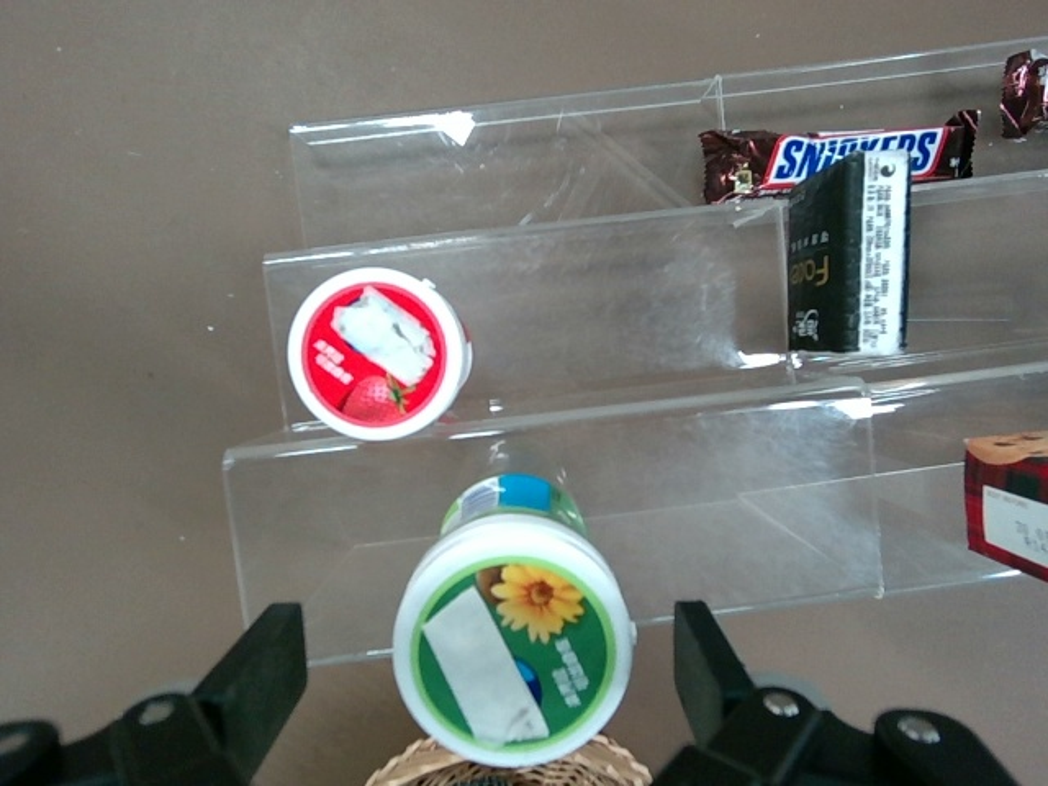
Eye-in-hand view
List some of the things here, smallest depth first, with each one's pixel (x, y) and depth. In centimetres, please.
white green-lidded container: [514, 637]; 14.0 cm
white green-lidded container: [375, 354]; 19.6 cm
red cookie box: [1006, 477]; 20.3 cm
clear acrylic display shelf: [629, 339]; 28.5 cm
Snickers chocolate bar: [739, 164]; 32.6 cm

